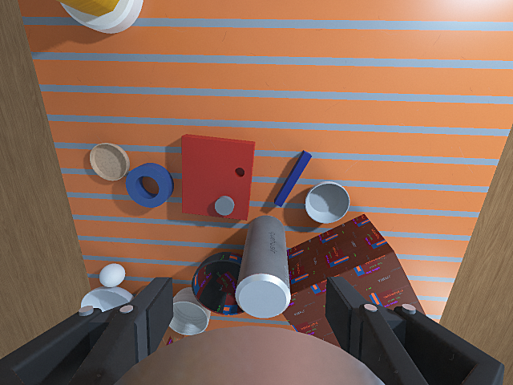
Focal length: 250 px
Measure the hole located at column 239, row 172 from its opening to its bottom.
1 cm

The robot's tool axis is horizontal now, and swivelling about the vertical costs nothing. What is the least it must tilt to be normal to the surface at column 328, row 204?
90 deg

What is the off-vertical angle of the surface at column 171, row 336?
0 deg

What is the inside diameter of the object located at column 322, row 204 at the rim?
5 cm

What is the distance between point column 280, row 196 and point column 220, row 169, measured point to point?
9 cm

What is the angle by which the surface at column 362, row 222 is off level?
90 deg

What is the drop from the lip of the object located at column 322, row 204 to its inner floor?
2 cm

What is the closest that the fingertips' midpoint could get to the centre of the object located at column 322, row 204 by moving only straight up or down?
9 cm

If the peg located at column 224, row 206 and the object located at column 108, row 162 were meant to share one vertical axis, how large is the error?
16 cm

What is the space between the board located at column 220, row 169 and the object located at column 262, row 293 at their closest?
1 cm

